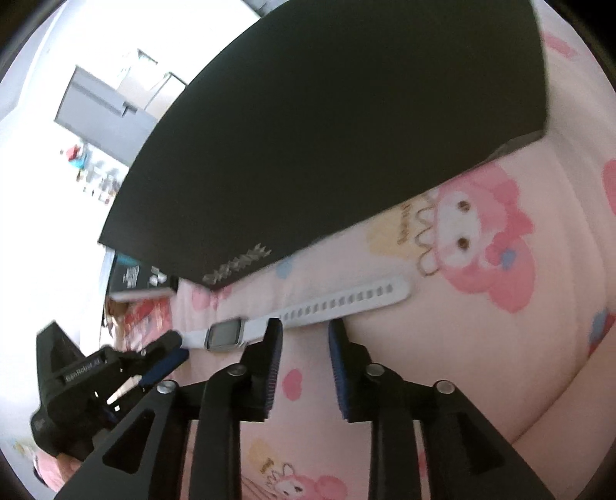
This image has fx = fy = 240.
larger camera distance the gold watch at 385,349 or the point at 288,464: not in the image
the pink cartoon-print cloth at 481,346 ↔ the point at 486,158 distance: 10.3 cm
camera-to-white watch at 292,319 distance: 14.8 cm
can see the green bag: false
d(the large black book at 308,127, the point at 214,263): 11.9 cm
